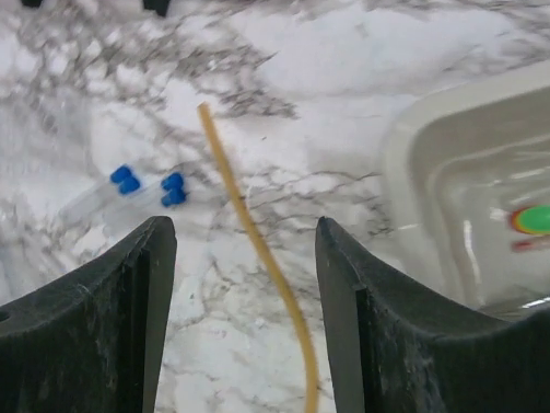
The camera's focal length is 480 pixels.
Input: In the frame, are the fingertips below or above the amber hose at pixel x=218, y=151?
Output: Below
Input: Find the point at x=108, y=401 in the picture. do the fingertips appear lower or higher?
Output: Higher
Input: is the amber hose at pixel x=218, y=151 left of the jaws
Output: Yep
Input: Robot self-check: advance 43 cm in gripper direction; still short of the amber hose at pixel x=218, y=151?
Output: Nope
